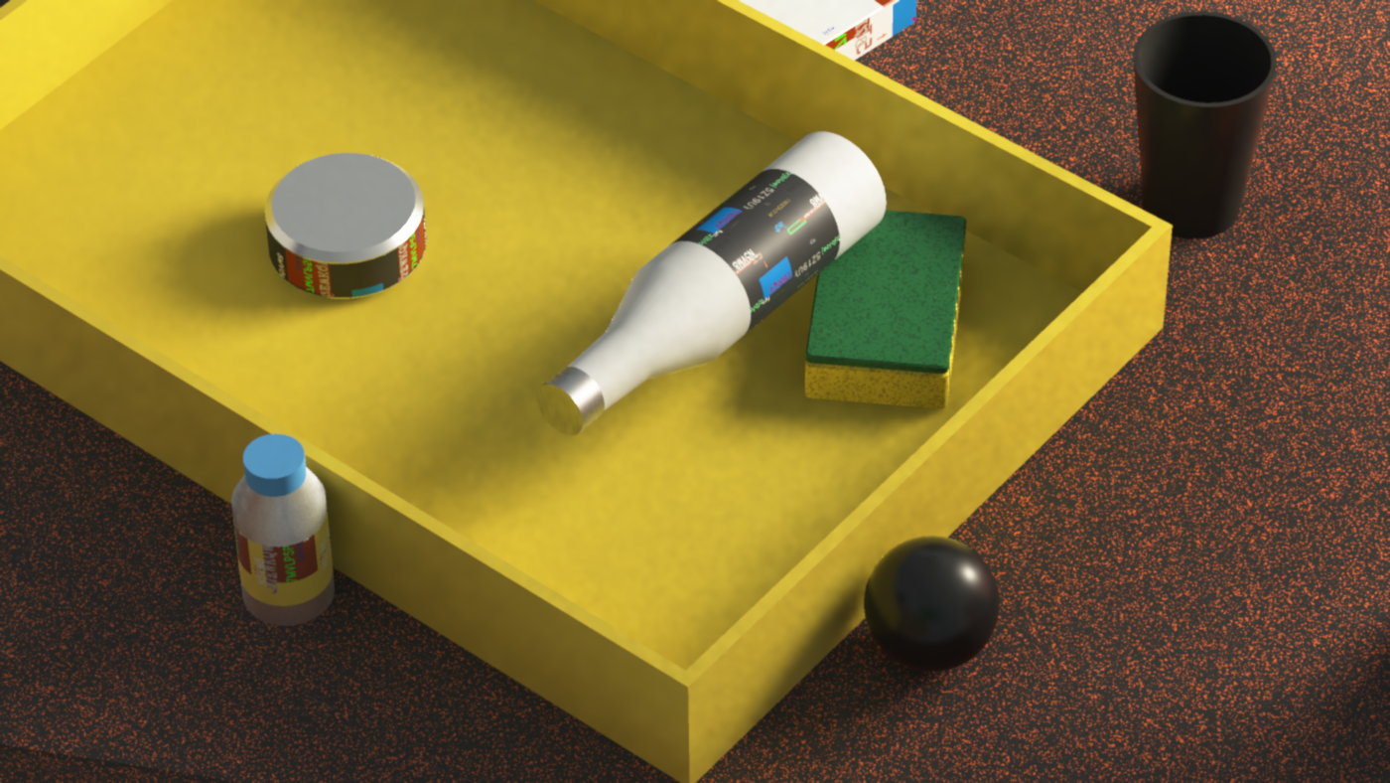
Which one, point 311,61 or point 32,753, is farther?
point 311,61

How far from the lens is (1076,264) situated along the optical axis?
2.427 meters

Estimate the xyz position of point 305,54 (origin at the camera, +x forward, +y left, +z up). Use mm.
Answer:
(2576, 220, 190)

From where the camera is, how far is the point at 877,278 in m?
2.399

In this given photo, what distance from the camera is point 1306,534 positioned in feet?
7.608

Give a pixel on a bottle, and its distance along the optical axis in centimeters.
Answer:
[724,275], 231.3 centimeters

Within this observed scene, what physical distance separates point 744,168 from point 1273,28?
32.2 centimetres

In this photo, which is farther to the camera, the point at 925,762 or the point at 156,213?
the point at 156,213

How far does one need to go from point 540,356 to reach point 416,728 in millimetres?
258

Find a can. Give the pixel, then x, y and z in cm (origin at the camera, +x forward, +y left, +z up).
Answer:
[346,226], at (242.8, 18.5, 8.8)

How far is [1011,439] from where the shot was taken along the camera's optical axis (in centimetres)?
232.8

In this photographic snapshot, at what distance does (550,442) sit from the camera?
2364mm

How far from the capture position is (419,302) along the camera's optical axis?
2437 mm

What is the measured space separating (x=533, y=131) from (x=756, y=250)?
246 millimetres

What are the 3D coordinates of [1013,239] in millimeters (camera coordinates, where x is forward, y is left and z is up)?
(2450, -171, 81)

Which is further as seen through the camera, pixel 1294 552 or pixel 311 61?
pixel 311 61

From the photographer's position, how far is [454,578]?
2.237 m

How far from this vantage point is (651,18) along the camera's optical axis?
8.346 ft

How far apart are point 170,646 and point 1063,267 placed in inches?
20.56
